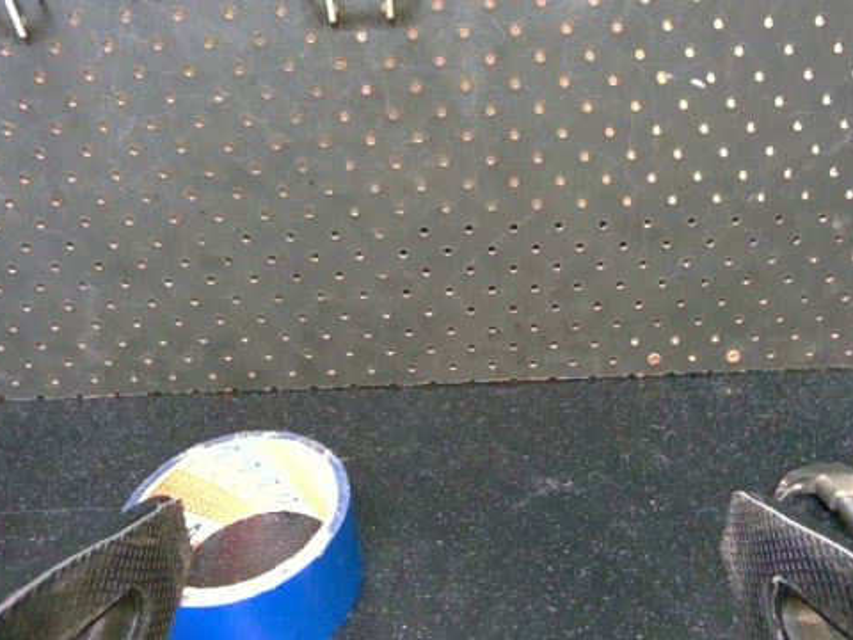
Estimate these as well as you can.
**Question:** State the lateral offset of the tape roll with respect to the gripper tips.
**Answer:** 9.7 cm left

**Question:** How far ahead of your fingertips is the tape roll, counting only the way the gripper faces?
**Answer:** 13.4 cm

